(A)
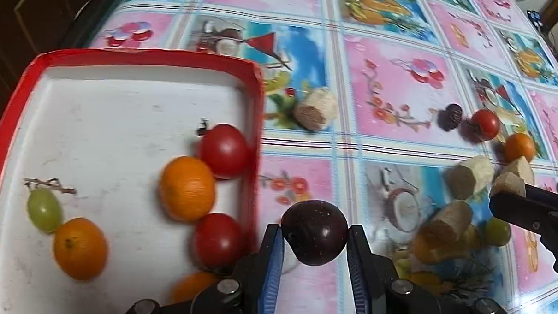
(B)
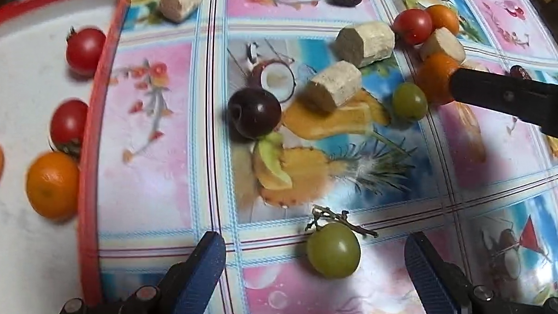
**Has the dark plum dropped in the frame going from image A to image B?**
no

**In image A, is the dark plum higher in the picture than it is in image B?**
no

